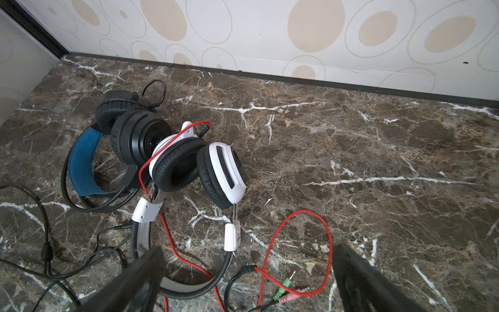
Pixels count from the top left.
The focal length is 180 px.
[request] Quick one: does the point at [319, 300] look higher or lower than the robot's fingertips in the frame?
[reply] lower
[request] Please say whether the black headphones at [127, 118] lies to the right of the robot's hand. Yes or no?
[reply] no
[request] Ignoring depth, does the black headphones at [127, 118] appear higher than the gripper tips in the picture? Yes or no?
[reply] yes
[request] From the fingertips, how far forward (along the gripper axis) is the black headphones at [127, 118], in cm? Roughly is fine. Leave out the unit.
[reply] 22
